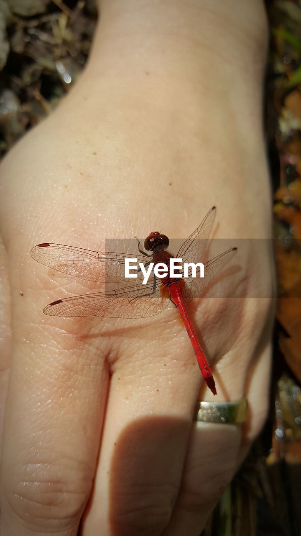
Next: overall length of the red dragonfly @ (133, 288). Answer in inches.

2.3 in

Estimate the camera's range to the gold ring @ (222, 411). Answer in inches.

5.2 in

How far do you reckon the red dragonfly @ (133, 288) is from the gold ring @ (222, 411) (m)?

0.053 m

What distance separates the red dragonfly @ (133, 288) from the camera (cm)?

12.9 cm

